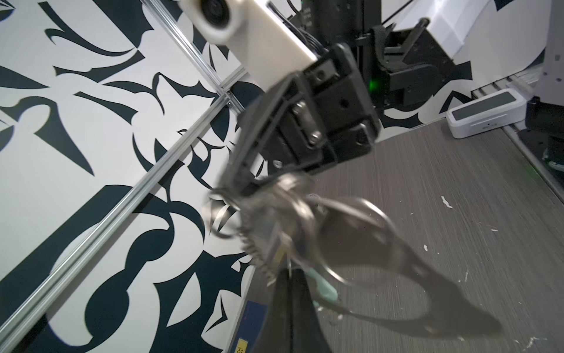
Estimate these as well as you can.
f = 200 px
1. Point [92, 310] and point [161, 182]: which of them is farther from the lens?
point [161, 182]
2. Point [77, 344] and point [133, 110]: which of them is farther from the lens?
point [133, 110]
3. Find the depth of point [75, 42].
46.3cm
4. Work out how far point [133, 110] is from point [520, 110].
94.1cm
5. Estimate how far from the lens point [115, 274] is.
42.4cm
